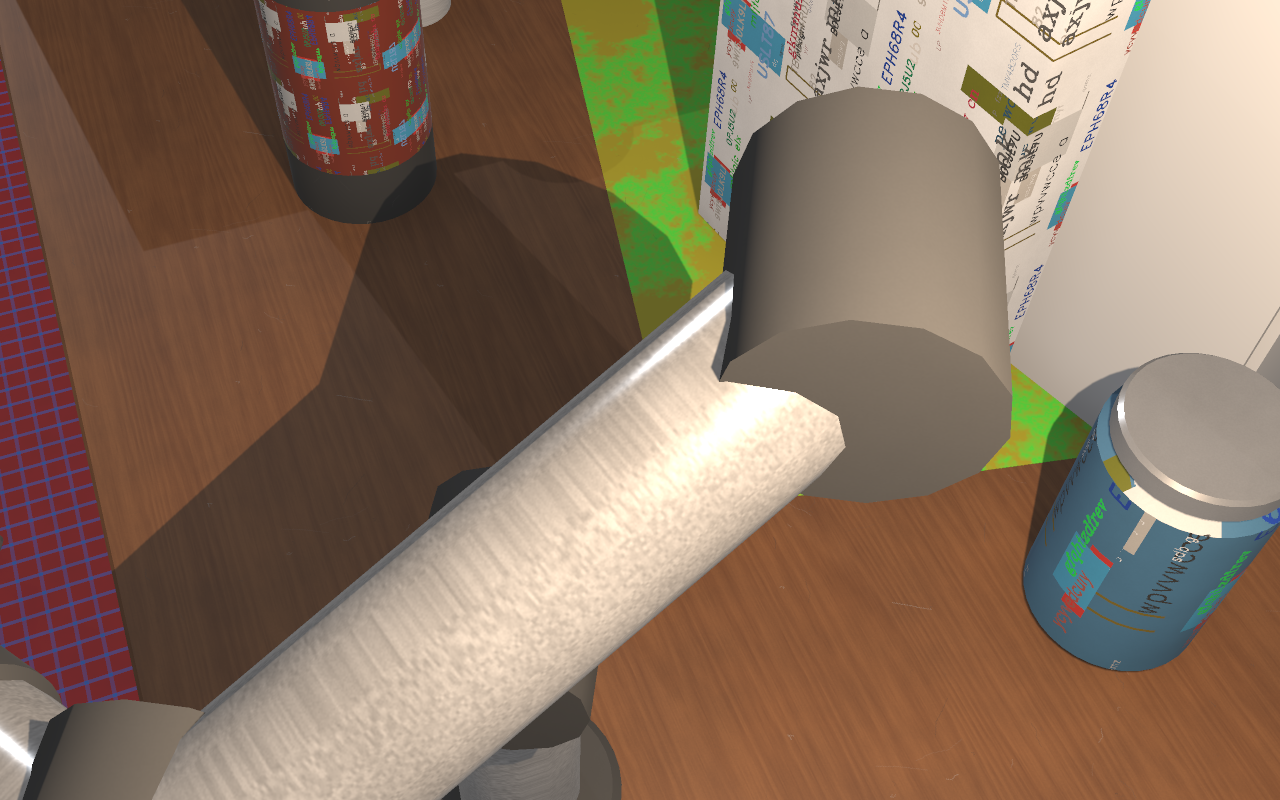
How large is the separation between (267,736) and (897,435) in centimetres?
15.3

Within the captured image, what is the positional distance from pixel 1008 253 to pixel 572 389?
249mm

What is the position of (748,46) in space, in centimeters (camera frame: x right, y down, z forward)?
(5.6, -18.4, 72.9)

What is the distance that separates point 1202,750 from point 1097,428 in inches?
6.84

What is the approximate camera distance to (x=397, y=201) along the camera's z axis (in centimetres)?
83.8

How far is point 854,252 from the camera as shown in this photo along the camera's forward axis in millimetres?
296

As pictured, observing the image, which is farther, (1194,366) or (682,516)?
(1194,366)

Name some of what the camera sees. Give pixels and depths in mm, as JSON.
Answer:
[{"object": "jar", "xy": [1159, 512], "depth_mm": 583}]

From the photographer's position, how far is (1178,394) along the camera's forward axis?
0.598 meters

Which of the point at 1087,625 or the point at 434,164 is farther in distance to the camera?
the point at 434,164

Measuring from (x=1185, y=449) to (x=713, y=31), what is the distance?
19.80 inches

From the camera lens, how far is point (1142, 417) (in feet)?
1.935

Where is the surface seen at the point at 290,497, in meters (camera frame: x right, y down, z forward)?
(-0.181, 0.050, 0.725)

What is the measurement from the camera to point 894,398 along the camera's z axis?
0.303 m

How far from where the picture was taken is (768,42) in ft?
2.336

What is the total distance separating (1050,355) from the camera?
768 millimetres

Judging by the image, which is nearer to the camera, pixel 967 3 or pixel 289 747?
pixel 289 747

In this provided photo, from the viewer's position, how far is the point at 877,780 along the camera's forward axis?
2.117 ft
